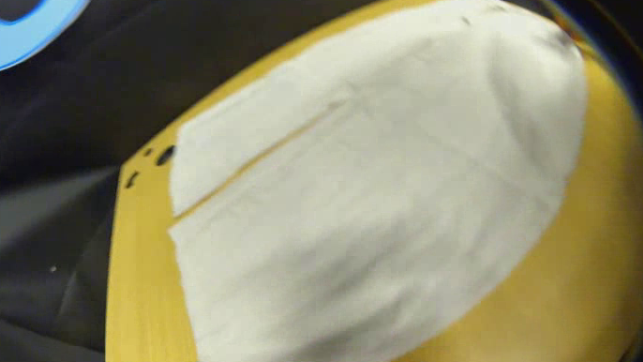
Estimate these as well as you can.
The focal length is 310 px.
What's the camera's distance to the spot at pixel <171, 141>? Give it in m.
roughly 0.525m
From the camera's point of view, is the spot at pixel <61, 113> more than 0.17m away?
yep
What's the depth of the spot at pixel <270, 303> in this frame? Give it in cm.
roughly 22.4cm
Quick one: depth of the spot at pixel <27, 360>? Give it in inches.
roughly 10.7in
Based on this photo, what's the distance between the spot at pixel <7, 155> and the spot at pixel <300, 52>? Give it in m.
roughly 0.623m
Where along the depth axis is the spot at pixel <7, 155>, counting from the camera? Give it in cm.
roughly 34.1cm
